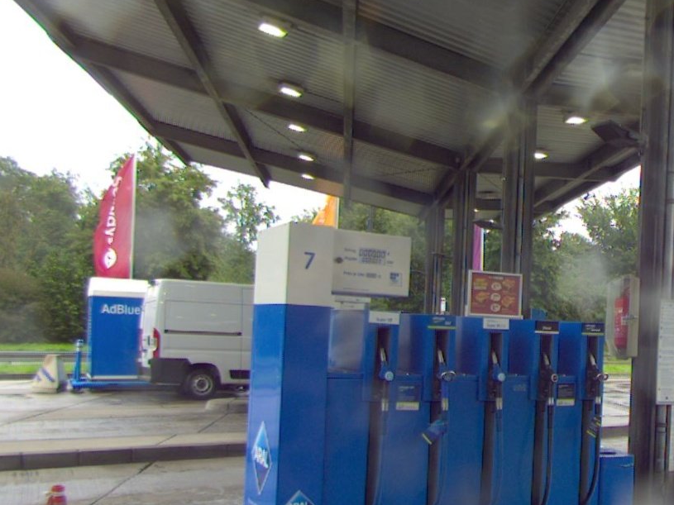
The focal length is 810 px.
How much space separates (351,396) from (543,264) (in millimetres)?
49031

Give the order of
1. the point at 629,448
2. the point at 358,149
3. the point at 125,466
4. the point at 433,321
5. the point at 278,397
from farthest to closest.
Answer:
the point at 358,149
the point at 125,466
the point at 629,448
the point at 433,321
the point at 278,397

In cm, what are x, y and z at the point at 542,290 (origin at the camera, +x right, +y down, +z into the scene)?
(1383, 235, 5411)

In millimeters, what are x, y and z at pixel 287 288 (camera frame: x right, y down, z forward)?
(-263, 194, 4755)

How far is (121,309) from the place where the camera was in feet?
66.8

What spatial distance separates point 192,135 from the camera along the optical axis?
21685 millimetres

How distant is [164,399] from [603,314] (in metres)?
12.1

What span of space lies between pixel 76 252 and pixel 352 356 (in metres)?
40.6

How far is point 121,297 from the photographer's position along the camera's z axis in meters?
20.4

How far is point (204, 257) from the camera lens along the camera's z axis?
45.1 metres

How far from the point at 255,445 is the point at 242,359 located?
0.59 metres

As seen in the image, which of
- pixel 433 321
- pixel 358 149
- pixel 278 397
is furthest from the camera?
pixel 358 149

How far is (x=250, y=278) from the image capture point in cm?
503

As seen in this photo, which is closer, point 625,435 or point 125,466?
point 625,435

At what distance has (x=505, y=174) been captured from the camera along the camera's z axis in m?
12.0

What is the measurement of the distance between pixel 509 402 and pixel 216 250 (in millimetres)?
41985

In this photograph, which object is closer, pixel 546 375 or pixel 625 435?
pixel 546 375

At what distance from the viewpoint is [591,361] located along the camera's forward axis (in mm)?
5475

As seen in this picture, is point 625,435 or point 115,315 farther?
point 115,315

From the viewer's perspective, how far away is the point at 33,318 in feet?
146

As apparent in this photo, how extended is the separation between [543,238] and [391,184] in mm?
32705

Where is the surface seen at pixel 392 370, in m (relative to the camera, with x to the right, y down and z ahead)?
(0.33, 0.69, 4.97)

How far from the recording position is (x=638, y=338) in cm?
600
